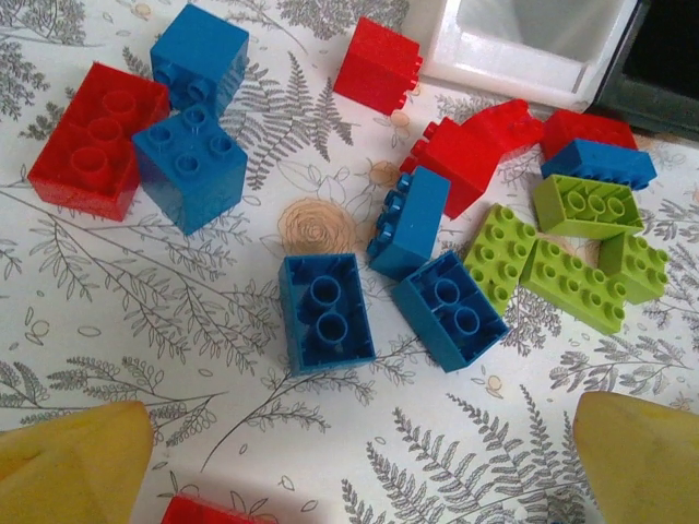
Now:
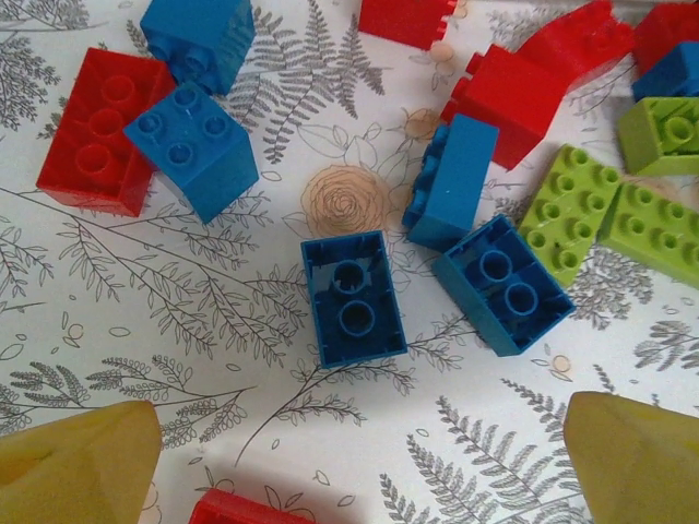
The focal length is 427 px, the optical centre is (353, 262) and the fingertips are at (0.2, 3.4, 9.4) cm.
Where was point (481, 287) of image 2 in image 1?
[435, 309]
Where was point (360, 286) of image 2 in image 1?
[335, 299]
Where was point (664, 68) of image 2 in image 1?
[564, 155]
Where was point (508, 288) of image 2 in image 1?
[457, 311]
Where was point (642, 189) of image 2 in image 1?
[552, 244]
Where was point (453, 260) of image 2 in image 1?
[413, 284]
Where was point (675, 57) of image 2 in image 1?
[572, 148]
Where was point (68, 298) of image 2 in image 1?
[35, 294]
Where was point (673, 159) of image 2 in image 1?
[573, 223]
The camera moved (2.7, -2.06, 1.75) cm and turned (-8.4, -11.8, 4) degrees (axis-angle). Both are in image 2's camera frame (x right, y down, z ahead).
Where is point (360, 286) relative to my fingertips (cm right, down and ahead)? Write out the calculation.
Match in image 1: (335, 299)
Lens distortion: small
With the camera's turn undone = (335, 299) rotated by (8.4, 11.8, -4) degrees = (424, 234)
Disparity in x = 424 − 360 = 64 px
Pixels from centre = 424 − 353 = 71 px
Depth = (focal length × move right − pixels from centre × move ahead) ÷ disparity = (427 × 2.7 − 71 × 1.75) ÷ 64 = (1152.9 − 124.25) ÷ 64 = 1028.65 ÷ 64 = 16.1 cm
Right of the camera = (x − centre x) × depth ÷ focal length = (360 − 353) × 16.1 ÷ 427 = 0.3 cm
Down from the camera = (y − centre y) × depth ÷ focal length = (286 − 262) × 16.1 ÷ 427 = 0.9 cm
Offset = (right, down, depth) − fingertips = (0.3, 0.9, 16.1) − (0.2, 3.4, 9.4) = (0.1, -2.5, 6.7) cm
Between the fingers? no
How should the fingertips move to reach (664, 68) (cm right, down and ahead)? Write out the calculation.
Match in image 1: (564, 155)
Lens distortion: small
With the camera's turn undone = (564, 155) rotated by (8.4, 11.8, -4) degrees = (692, 43)
Disparity in x = 692 − 664 = 28 px
Pixels from centre = 692 − 353 = 339 px
Depth = (focal length × move right − pixels from centre × move ahead) ÷ disparity = (427 × 2.7 − 339 × 1.75) ÷ 28 = (1152.9 − 593.25) ÷ 28 = 559.65 ÷ 28 = 20.0 cm
Right of the camera ≈ 14.8 cm
Down from the camera ≈ -9.2 cm
Offset = (right, down, depth) − fingertips = (14.8, -9.2, 20.0) − (0.2, 3.4, 9.4) = (14.6, -12.6, 10.6) cm
Between the fingers? no
